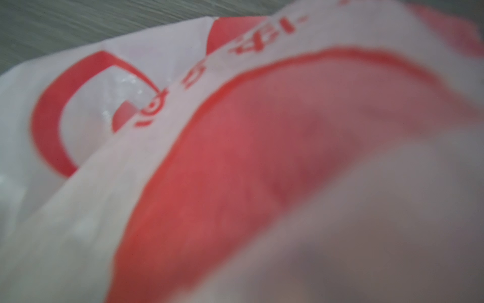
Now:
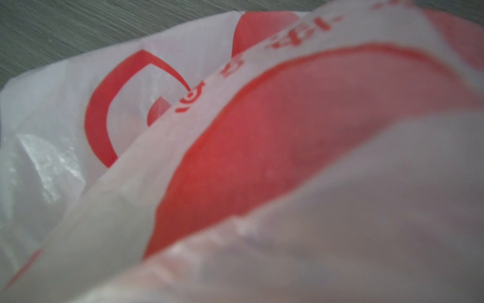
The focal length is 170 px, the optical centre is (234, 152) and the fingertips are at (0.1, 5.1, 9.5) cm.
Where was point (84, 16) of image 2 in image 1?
[45, 16]
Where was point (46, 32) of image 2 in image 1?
[8, 37]
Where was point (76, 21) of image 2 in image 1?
[38, 23]
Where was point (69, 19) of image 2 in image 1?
[30, 21]
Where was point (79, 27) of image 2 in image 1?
[41, 28]
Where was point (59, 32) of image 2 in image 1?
[21, 36]
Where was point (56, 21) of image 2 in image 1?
[18, 25]
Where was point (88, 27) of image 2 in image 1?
[51, 28]
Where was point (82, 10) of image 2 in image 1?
[43, 10]
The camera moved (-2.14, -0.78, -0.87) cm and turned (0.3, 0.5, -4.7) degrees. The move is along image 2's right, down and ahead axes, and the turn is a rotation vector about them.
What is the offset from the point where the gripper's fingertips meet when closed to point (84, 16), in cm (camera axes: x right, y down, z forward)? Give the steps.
Match in image 1: (45, 16)
Lens distortion: small
Without the rotation = (45, 16) rotated by (-0.3, -0.5, 4.7) degrees = (54, 1)
Parallax in x = 54 − 84 = -30 px
Pixels from centre = 54 − 234 = -180 px
Depth = (focal length × move right − pixels from centre × move ahead) / parallax = (170 × (-2.14) − (-180) × (-0.87)) / (-30) = (-363.8 − 156.6) / (-30) = -520.4 / (-30) = 17.3 cm
Right of the camera ≈ -15.3 cm
Down from the camera ≈ -12.9 cm
From the fingertips = (right, down, depth) − fingertips = (-15.3, -12.9, 17.3) − (0.1, 5.1, 9.5) = (-15.4, -18.0, 7.8) cm
Between the fingers? no
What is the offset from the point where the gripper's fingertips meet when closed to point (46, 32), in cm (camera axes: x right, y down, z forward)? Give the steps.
Match in image 1: (8, 37)
Lens distortion: small
Without the rotation = (8, 37) rotated by (-0.3, -0.5, 4.7) degrees = (15, 19)
Parallax in x = 15 − 46 = -31 px
Pixels from centre = 15 − 234 = -219 px
Depth = (focal length × move right − pixels from centre × move ahead) / parallax = (170 × (-2.14) − (-219) × (-0.87)) / (-31) = (-363.8 − 190.53) / (-31) = -554.33 / (-31) = 17.9 cm
Right of the camera ≈ -19.9 cm
Down from the camera ≈ -11.9 cm
From the fingertips = (right, down, depth) − fingertips = (-19.9, -11.9, 17.9) − (0.1, 5.1, 9.5) = (-20.0, -17.0, 8.4) cm
Between the fingers? no
